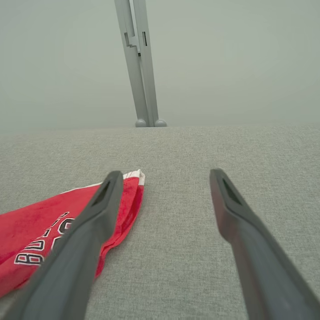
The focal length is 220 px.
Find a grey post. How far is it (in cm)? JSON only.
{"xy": [145, 67], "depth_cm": 63.9}
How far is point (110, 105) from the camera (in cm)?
73.7
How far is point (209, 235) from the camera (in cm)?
22.0
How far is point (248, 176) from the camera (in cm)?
28.2
